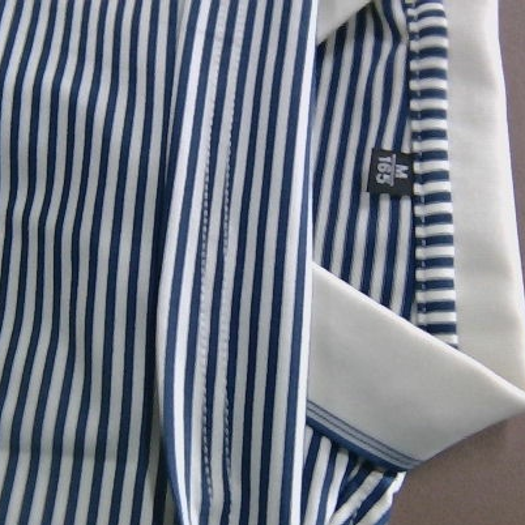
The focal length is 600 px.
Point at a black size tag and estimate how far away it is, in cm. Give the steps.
Position in the image: (392, 169)
Endpoints: (370, 170), (411, 175)
Size in pixels = sqrt((411 - 370)^2 + (175 - 170)^2) = 41 px
Physical size ≈ 1.3 cm
Depth = focal length * physical size / size in pixels = 600 * 1.3 / 41 = 19.0 cm
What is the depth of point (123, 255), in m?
0.183
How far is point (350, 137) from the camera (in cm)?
19.1
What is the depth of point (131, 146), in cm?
19.0
